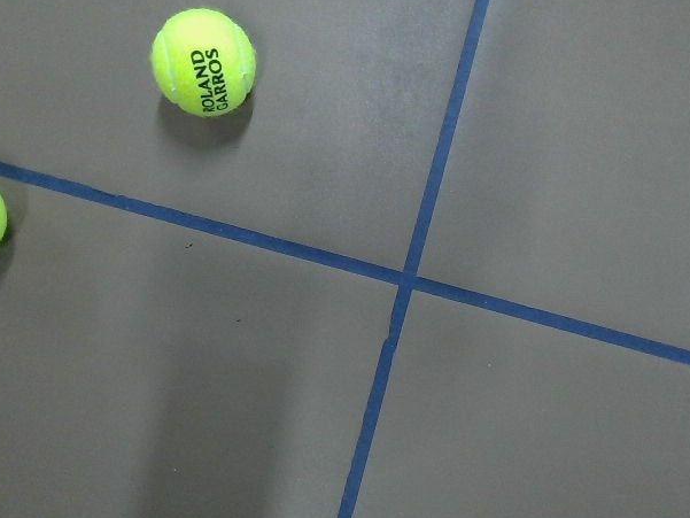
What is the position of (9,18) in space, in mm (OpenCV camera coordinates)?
(-253, -181, 402)

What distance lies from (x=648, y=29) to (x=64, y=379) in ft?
1.650

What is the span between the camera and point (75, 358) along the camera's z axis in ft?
1.238

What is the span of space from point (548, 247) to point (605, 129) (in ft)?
0.329

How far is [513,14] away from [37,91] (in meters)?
0.362

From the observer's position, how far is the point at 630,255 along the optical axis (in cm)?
38.6

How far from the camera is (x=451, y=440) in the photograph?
0.373 meters

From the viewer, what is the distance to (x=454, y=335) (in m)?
0.380

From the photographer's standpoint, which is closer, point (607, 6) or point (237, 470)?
point (237, 470)

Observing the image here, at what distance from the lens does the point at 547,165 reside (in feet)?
1.287

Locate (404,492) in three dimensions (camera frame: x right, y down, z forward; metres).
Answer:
(0.042, 0.163, 0.369)

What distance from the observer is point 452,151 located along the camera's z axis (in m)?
0.393

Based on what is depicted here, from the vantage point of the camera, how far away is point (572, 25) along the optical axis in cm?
40.3

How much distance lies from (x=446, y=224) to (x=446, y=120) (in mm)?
78

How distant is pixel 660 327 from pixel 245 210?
313mm

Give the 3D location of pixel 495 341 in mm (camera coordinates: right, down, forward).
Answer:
(108, 59, 380)

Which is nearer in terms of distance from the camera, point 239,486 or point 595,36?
point 239,486

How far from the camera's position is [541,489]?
37.0 centimetres

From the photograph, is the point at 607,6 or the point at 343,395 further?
the point at 607,6

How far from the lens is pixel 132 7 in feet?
1.320

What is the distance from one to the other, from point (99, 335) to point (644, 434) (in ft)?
1.294
